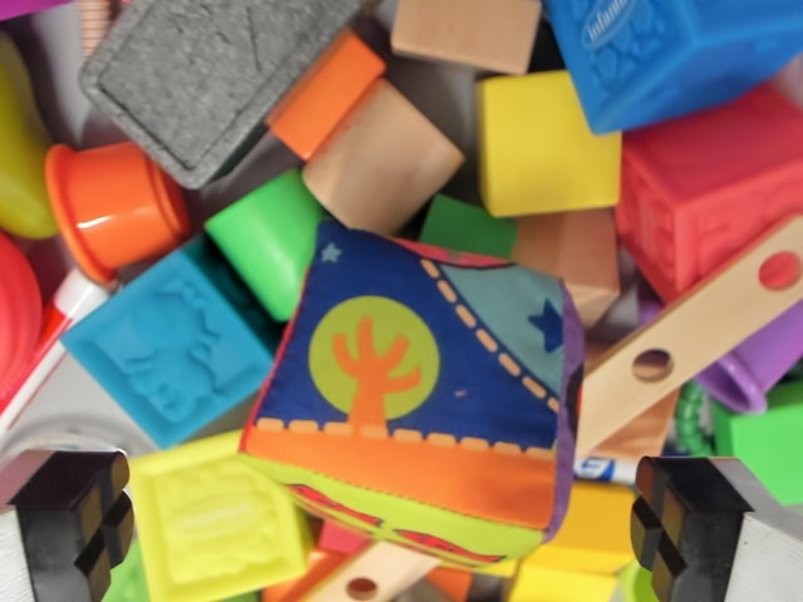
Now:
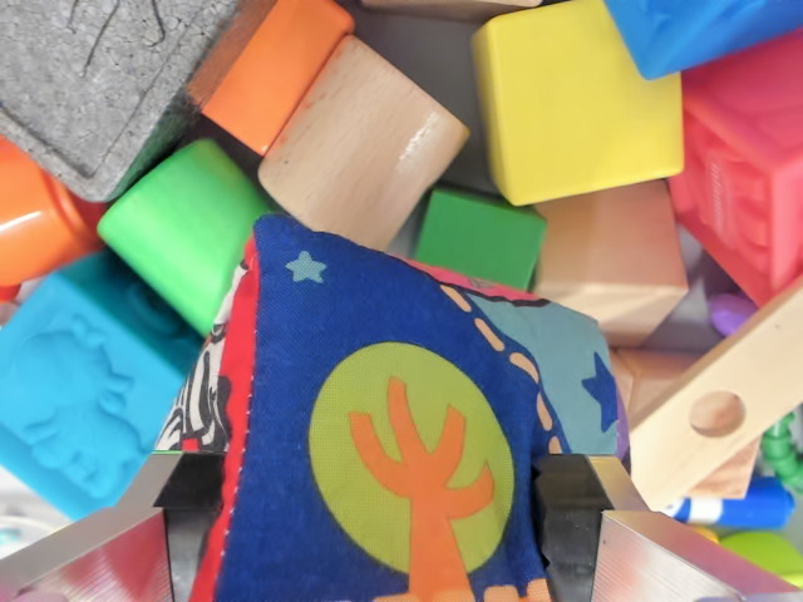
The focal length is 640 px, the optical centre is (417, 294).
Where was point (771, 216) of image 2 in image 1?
[674, 241]
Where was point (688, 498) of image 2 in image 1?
[613, 460]
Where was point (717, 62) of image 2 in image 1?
[649, 126]
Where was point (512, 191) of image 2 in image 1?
[492, 205]
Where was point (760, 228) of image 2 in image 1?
[669, 250]
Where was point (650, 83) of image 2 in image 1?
[598, 136]
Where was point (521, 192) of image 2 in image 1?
[499, 206]
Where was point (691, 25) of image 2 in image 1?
[624, 103]
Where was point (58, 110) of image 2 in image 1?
[171, 119]
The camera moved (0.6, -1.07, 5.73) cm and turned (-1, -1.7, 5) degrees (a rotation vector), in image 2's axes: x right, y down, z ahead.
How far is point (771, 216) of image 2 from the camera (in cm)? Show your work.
In image 1: (674, 241)
Lens distortion: small
Corrected for the turn = (674, 241) rotated by (1, 1.7, -5) degrees = (691, 206)
Shift in x = 691 - 771 = -80 px
Pixels from centre = 691 - 417 = 274 px
Depth = (focal length * move right - pixels from centre * move ahead) / shift = (640 * 0.6 - 274 * 5.73) / (-80) = (384 - 1570.02) / (-80) = -1186.02 / (-80) = 14.8 cm
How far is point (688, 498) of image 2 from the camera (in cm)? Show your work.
In image 1: (613, 460)
Lens distortion: small
Corrected for the turn = (613, 460) rotated by (1, 1.7, -5) degrees = (646, 431)
Shift in y = 431 - 498 = -67 px
Pixels from centre = 431 - 294 = 137 px
Depth = (focal length * move down - pixels from centre * move ahead) / shift = (640 * (-1.07) - 137 * 5.73) / (-67) = (-684.8 - 785.01) / (-67) = -1469.81 / (-67) = 21.9 cm
